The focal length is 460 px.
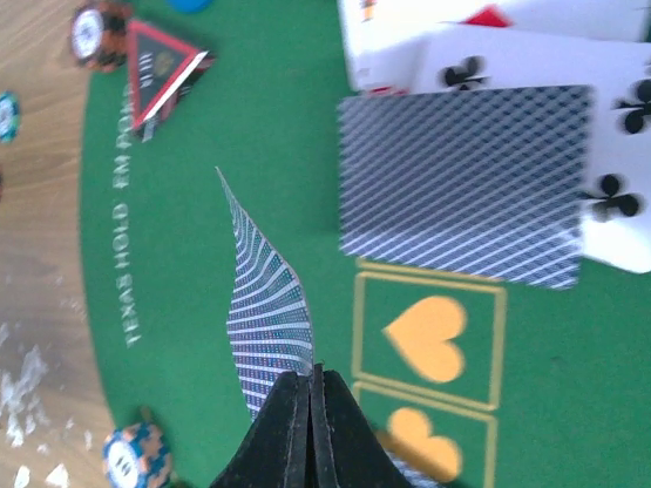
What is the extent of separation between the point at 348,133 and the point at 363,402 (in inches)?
4.30

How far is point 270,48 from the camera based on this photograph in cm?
20.6

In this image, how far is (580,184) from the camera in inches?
5.46

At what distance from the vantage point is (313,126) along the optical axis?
195mm

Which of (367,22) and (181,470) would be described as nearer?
(367,22)

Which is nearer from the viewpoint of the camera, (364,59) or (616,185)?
(616,185)

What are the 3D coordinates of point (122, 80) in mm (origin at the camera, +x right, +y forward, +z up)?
(-121, 267, 98)

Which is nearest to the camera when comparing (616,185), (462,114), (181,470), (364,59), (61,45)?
(616,185)

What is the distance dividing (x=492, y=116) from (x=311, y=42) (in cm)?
8.7

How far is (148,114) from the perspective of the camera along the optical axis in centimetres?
23.9

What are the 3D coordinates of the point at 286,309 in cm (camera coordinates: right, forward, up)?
(-0.9, 10.1, -1.4)

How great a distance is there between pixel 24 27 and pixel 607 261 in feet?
1.339

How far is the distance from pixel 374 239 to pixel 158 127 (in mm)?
146

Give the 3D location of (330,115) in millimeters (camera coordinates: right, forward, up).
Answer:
(2, 190, 53)

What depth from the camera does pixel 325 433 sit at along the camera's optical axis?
69mm

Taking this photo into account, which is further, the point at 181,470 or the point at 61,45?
the point at 61,45

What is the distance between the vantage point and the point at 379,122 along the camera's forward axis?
0.566ft

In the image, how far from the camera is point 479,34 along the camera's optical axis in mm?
150

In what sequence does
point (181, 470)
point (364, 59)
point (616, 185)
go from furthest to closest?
1. point (181, 470)
2. point (364, 59)
3. point (616, 185)

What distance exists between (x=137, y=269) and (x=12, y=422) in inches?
9.11

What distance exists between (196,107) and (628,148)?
18.9 centimetres

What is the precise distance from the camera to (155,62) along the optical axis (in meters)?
0.235

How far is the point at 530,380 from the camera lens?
15.4 cm
